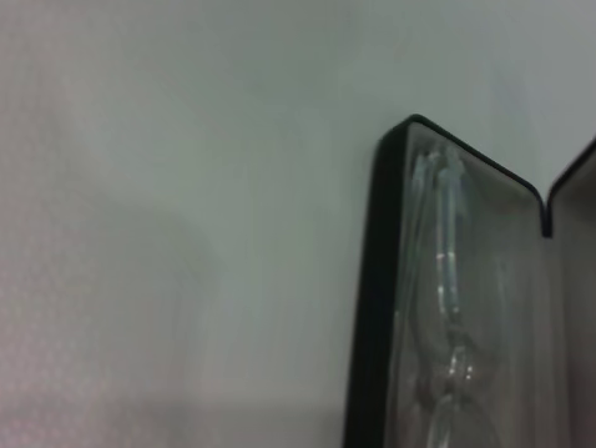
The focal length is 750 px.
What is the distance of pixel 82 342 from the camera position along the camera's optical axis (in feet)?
0.527

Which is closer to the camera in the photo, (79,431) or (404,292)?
(79,431)

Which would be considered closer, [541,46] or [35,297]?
[35,297]

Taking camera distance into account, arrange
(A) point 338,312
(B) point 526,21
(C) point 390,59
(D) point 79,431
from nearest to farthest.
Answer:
(D) point 79,431 < (A) point 338,312 < (C) point 390,59 < (B) point 526,21

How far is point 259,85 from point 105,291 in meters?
0.079

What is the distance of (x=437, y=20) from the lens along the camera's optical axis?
0.929ft

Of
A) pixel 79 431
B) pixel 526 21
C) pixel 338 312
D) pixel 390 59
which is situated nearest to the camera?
pixel 79 431

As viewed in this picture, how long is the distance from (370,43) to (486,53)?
6.7cm

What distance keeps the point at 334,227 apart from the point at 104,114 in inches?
2.82

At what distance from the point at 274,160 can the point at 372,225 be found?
1.39 inches

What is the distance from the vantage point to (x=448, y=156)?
0.222 m

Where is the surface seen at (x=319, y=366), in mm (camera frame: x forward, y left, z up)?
(196, -6, -37)

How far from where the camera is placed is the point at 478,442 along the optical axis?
205 mm

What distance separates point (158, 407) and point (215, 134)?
0.072m

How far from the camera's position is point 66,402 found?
155 mm

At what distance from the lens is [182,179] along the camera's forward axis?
0.189 meters

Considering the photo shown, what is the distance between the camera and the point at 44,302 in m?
0.158

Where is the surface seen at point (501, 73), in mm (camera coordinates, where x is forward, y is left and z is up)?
(298, -81, 60)

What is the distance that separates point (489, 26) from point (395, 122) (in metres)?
0.087

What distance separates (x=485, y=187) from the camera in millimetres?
237

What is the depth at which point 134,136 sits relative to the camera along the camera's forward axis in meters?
0.184

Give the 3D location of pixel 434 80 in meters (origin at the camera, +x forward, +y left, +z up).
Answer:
(0.269, -0.049, 0.052)

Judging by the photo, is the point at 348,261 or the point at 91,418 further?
the point at 348,261
